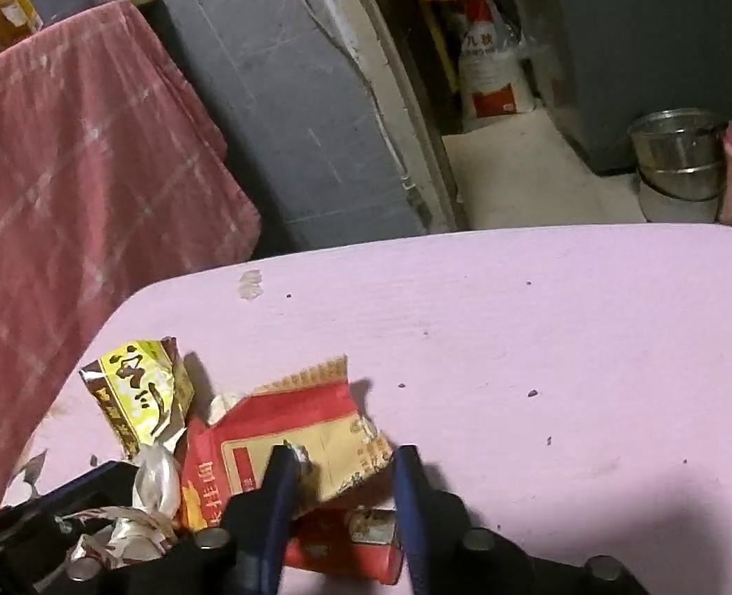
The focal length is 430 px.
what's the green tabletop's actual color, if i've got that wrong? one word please pink
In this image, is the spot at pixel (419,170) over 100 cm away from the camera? No
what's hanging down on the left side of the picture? a reddish-pink checked cloth
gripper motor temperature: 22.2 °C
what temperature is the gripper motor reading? the gripper motor is reading 22.2 °C.
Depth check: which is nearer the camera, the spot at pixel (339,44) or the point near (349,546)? Should be the point near (349,546).
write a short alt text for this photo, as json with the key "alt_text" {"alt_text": "a gripper over a table with torn packaging and crumpled wrappers on it"}
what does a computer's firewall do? filters network traffic
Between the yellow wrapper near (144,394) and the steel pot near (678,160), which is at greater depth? The steel pot is the farther one.
